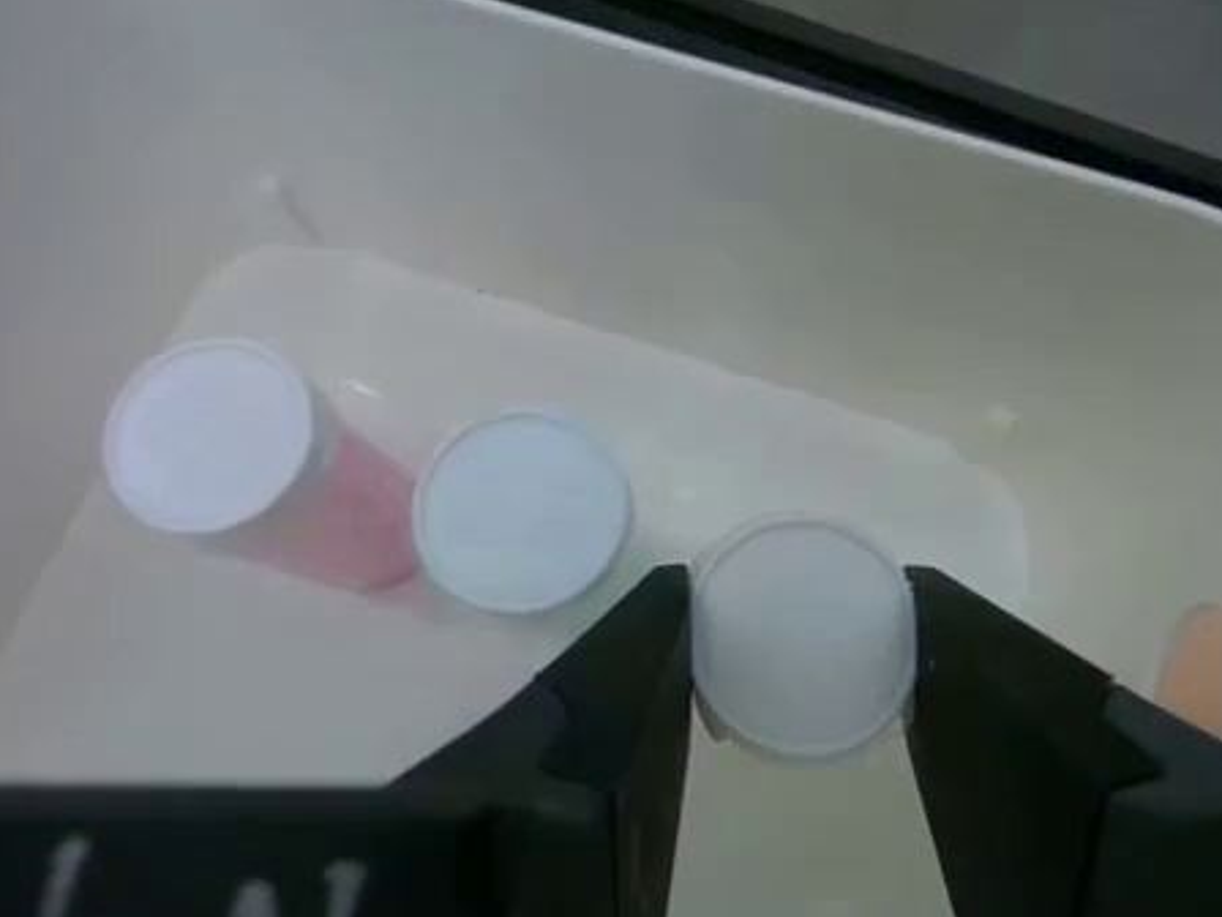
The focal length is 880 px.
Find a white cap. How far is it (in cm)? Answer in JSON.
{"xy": [519, 492], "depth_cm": 11.2}
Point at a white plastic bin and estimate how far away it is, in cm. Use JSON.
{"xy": [132, 132], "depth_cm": 15.6}
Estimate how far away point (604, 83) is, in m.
0.115
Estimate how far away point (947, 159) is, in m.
0.108
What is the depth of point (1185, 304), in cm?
11.1
